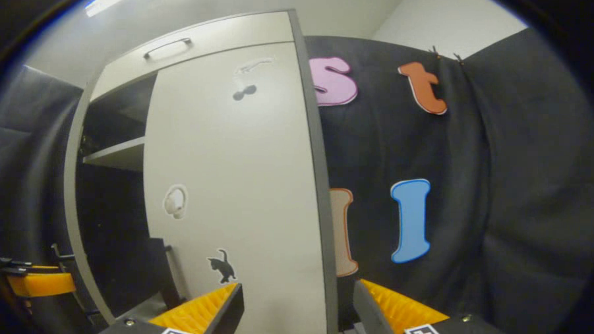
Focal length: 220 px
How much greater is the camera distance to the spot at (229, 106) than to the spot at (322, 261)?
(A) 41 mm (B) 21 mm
(A)
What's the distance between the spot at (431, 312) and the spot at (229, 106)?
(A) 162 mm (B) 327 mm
(B)
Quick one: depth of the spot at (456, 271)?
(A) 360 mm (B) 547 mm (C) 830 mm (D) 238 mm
(B)
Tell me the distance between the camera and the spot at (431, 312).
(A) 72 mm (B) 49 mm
(A)
